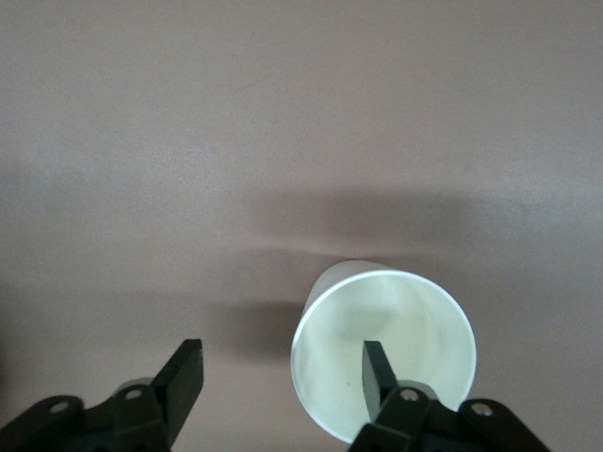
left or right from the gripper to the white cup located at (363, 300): right
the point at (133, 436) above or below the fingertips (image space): below
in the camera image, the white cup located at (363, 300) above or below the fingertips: above
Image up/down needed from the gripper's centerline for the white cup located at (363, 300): up
